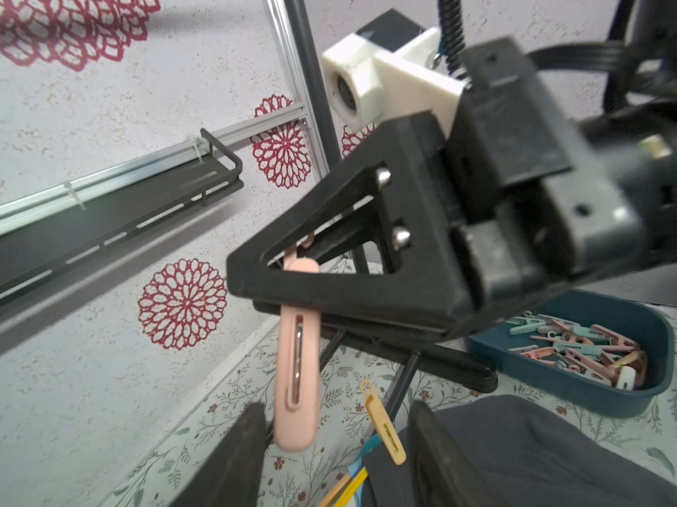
- How much more forward travel do the fingers need to be level with the dark teal bin near 575,390?
- 193 millimeters
- Sideways move to line up with the dark teal bin near 575,390, please.
- 299 millimeters to the right
